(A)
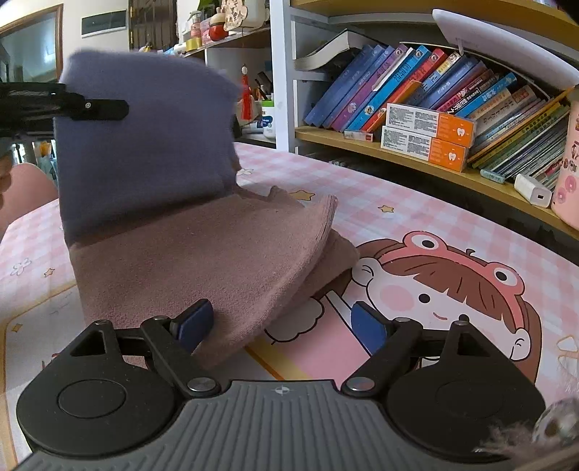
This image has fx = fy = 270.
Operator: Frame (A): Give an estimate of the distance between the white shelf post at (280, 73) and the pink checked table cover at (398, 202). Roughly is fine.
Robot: 346mm.
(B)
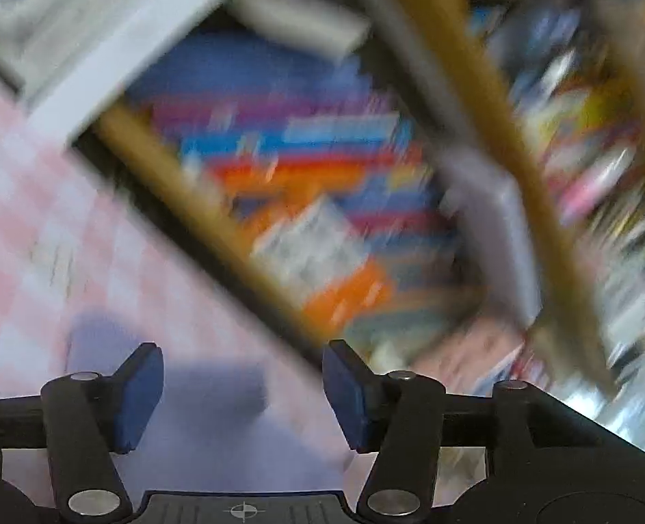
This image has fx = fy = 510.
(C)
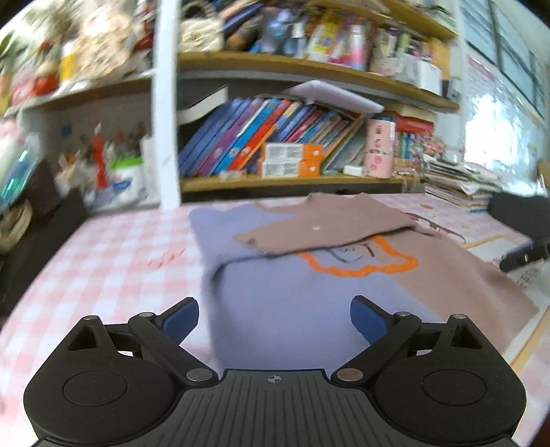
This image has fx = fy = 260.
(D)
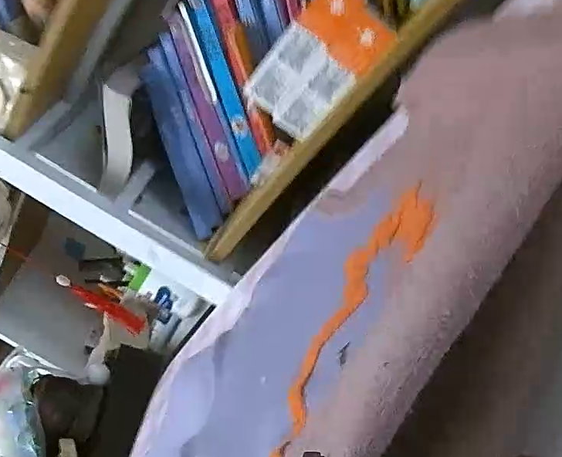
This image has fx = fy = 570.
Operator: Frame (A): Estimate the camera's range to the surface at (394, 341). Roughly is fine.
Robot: 73mm.
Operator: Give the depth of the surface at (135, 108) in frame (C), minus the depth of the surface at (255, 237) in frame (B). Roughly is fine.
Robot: 148mm.
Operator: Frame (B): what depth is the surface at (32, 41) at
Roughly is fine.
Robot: 358mm.
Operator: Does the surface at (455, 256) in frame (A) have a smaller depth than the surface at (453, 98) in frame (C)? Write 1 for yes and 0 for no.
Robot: 1
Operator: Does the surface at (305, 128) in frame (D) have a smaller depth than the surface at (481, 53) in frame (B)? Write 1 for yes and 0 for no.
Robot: 0
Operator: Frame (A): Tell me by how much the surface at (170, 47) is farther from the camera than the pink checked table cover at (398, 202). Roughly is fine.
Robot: 948mm.
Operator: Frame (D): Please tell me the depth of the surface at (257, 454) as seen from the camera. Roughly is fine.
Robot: 317mm.
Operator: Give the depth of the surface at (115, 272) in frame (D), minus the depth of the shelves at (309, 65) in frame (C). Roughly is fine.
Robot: 449mm.
